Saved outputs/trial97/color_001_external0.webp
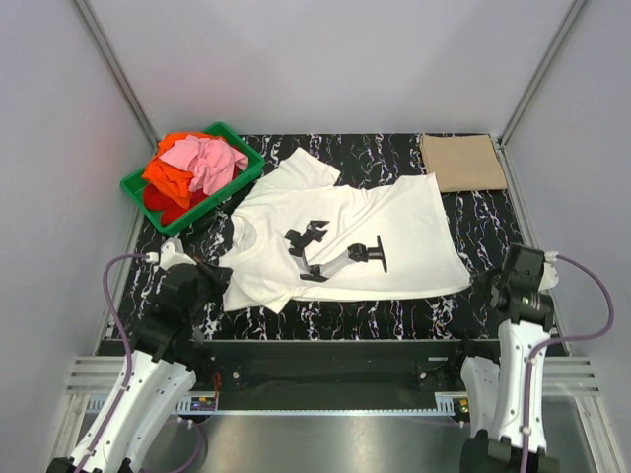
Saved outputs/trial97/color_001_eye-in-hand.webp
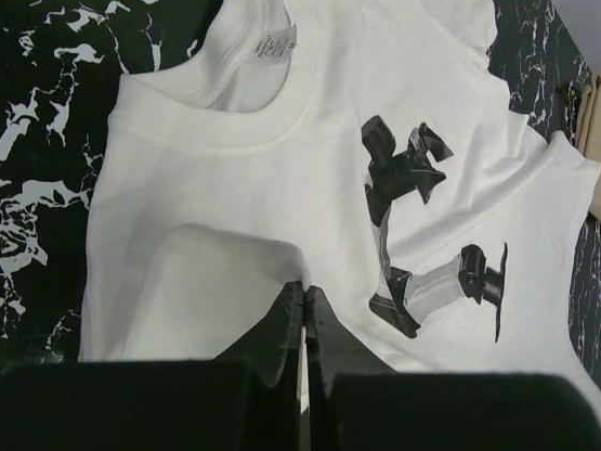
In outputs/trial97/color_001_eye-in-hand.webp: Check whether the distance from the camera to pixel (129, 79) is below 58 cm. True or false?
True
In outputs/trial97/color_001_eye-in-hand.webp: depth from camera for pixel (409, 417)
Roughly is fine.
Maybe 3 cm.
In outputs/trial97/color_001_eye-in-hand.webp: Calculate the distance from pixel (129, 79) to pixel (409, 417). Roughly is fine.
Close to 25 cm.
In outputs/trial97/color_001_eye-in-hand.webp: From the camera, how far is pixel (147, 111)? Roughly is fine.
Maybe 24 cm.
